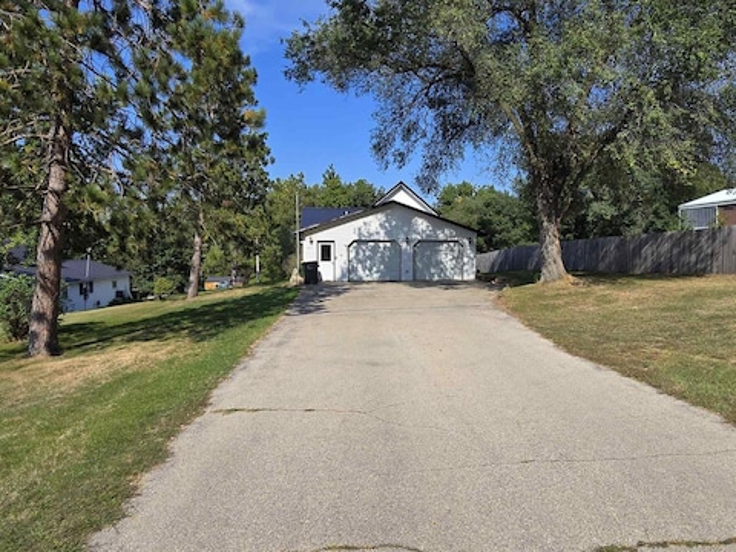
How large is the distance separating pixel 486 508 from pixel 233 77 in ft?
36.5

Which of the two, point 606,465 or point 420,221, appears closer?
point 606,465

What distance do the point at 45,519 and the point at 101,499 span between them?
384 mm

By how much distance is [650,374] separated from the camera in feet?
26.9

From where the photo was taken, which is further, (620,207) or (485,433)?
(620,207)

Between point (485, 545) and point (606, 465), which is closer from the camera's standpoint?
point (485, 545)

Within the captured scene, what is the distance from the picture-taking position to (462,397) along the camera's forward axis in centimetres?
737

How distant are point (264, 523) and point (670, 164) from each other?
14109 millimetres

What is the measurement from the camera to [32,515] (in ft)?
14.9

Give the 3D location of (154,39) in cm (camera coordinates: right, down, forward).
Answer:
(-418, -465, 1302)

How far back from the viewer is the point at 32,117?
469 inches

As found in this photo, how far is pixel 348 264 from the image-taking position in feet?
102

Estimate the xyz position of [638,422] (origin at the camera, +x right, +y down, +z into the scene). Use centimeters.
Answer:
(260, 141, 611)

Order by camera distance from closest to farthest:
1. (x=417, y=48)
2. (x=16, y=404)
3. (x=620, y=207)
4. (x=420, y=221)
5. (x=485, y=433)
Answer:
1. (x=485, y=433)
2. (x=16, y=404)
3. (x=417, y=48)
4. (x=420, y=221)
5. (x=620, y=207)

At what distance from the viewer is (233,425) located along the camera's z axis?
659 cm

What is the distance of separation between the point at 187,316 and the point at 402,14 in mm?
10945

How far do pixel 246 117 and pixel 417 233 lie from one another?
18.7 m

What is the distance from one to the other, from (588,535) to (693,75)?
14.6 meters

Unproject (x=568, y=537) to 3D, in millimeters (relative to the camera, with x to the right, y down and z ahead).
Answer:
(1172, 1532, 3744)

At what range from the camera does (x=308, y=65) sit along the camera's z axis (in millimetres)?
21150

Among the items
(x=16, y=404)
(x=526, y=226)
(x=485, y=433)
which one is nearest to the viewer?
(x=485, y=433)

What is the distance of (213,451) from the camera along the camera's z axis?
5750 mm

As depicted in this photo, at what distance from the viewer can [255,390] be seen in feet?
27.0
